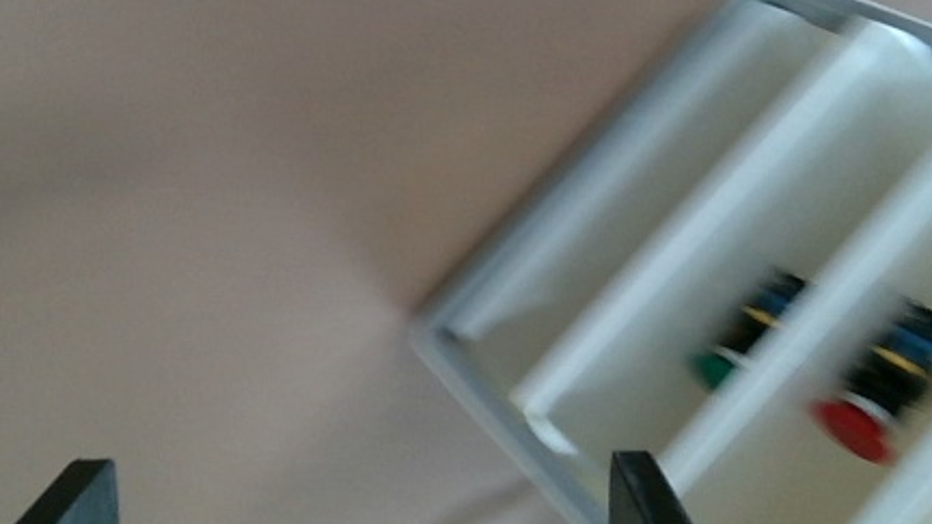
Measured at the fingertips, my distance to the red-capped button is 331 millimetres.
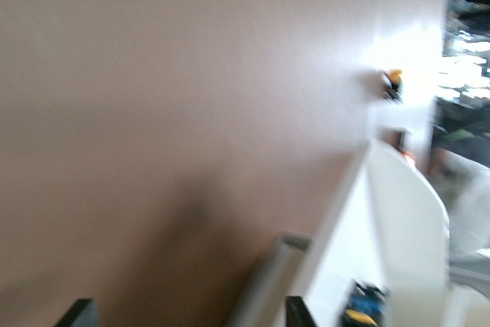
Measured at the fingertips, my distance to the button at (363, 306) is 221 millimetres.
